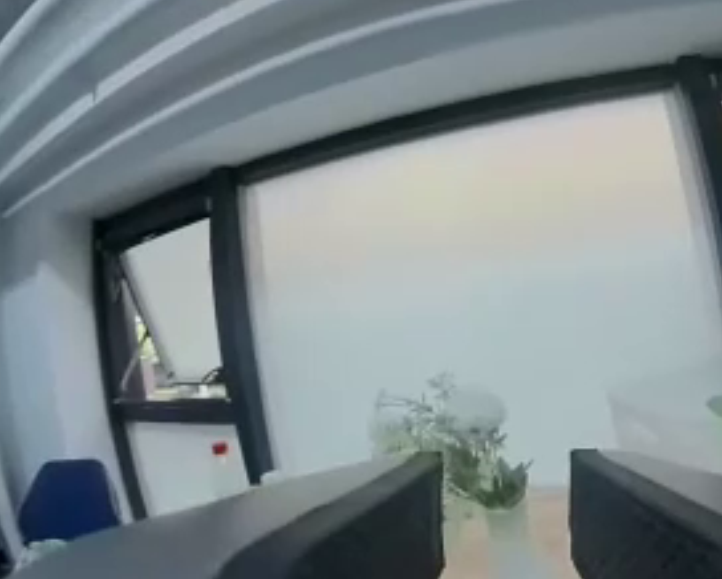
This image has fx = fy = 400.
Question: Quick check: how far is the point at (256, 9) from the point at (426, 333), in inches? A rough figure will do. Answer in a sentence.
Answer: The Euclidean distance from the point at (256, 9) to the point at (426, 333) measures 40 inches.

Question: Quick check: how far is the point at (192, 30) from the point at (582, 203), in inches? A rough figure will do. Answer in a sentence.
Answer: The Euclidean distance from the point at (192, 30) to the point at (582, 203) measures 48 inches.

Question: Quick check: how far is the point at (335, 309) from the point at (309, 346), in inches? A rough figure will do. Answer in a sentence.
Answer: The Euclidean distance from the point at (335, 309) to the point at (309, 346) measures 7 inches.

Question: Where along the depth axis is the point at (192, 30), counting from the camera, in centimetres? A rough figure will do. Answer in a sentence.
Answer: The z-distance from the camera to the point at (192, 30) is 102 centimetres.

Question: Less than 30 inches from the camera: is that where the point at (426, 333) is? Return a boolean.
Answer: False

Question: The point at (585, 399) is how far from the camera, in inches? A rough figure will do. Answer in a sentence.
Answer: Measured from the camera, the point at (585, 399) is 39 inches away.

